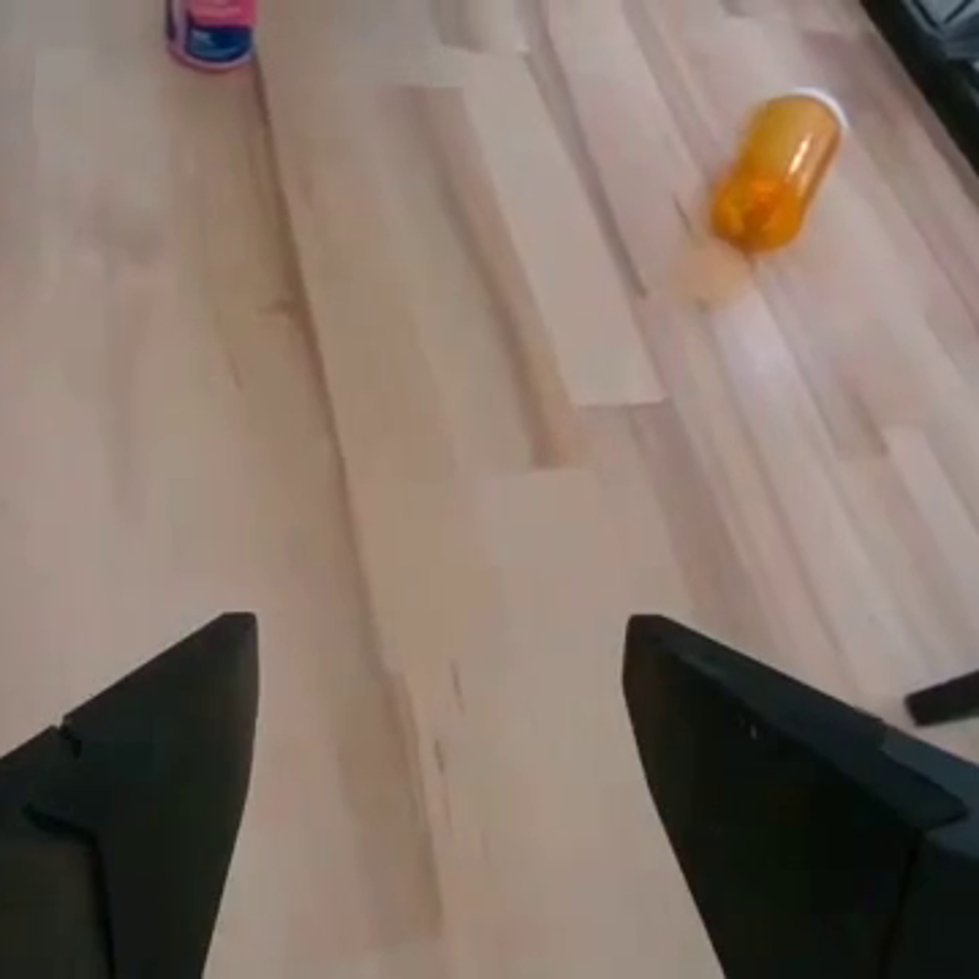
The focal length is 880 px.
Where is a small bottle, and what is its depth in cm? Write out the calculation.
Position in the image: (765, 194)
Endpoints: (740, 245), (818, 89)
Span in the image = √((818 - 740)² + (245 - 89)²) = 174 px
Real span ≈ 7.9 cm
Distance = focal length × real span / span in the image = 880 × 7.9 / 174 = 40.0 cm
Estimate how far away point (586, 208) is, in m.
0.391
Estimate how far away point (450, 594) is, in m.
0.285
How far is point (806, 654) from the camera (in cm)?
30.6
